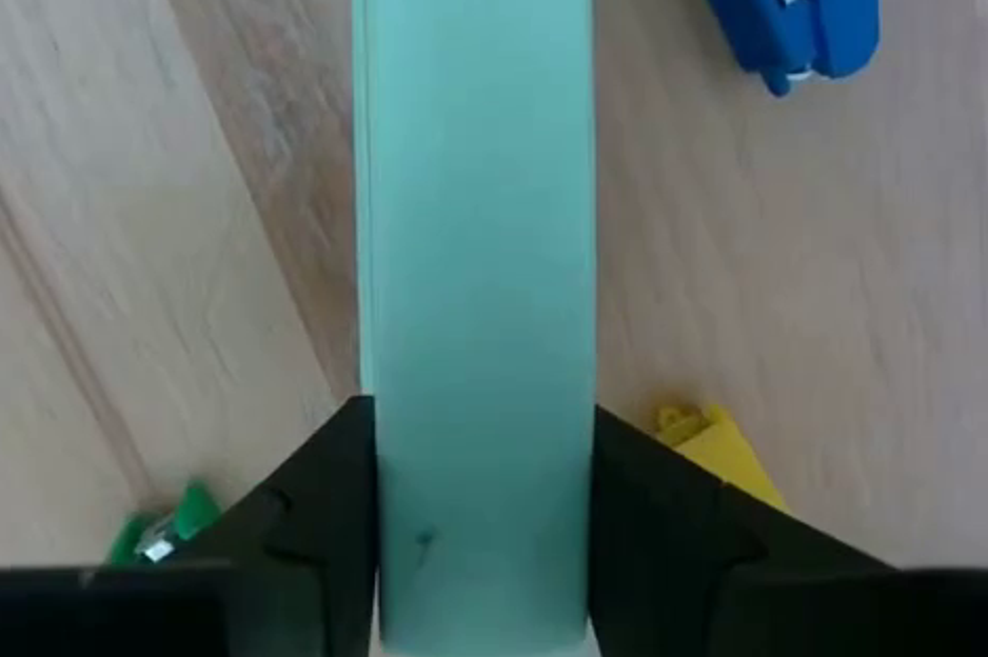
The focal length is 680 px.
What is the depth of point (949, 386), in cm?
14.9
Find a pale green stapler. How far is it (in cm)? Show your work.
Location: (475, 276)
Opposite edges: (358, 290), (594, 285)
Apparent span = sqrt((594 - 358)^2 + (290 - 285)^2) = 236 px
Actual span: about 2.9 cm
Distance = focal length * actual span / apparent span = 680 * 2.9 / 236 = 8.4 cm
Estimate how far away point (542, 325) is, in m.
0.083
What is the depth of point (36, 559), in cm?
14.6
